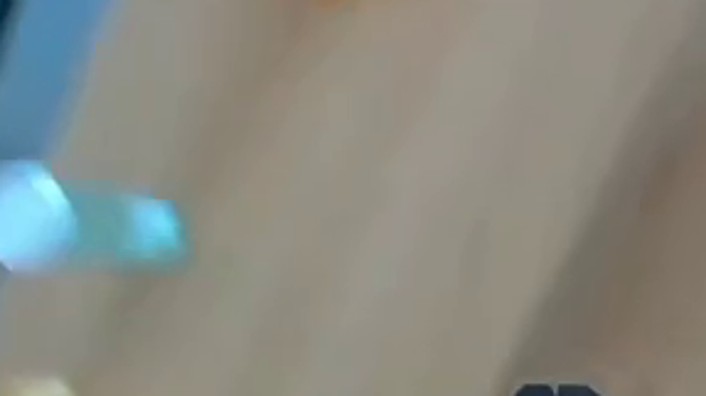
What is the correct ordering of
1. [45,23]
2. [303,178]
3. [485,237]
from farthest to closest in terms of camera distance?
1. [45,23]
2. [303,178]
3. [485,237]

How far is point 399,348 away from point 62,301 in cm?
13.6

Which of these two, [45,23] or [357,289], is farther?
[45,23]

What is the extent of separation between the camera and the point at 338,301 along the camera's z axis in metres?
0.265

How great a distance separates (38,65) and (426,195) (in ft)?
5.149

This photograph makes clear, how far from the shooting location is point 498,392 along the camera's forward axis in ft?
0.779

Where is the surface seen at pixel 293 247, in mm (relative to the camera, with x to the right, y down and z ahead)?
(-19, 17, 275)

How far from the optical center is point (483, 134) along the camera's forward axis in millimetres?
252

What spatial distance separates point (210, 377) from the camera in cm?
28.2

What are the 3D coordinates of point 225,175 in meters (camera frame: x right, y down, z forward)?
(-0.043, -0.007, 0.291)

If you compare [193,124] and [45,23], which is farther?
[45,23]

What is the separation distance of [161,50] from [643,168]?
21.6 centimetres

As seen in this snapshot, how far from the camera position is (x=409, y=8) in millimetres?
269

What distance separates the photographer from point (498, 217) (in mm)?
246

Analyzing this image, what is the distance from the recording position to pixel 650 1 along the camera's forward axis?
0.776ft

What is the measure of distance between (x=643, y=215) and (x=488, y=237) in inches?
5.93

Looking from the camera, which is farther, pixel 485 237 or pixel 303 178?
pixel 303 178

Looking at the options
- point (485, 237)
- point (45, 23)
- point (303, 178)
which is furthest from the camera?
point (45, 23)

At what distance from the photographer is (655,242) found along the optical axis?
0.359 meters

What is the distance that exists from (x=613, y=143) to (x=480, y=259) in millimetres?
54

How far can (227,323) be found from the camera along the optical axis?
0.282 meters

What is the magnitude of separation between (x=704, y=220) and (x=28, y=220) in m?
0.275

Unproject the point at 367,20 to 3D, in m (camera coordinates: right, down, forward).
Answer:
(0.006, -0.058, 0.275)
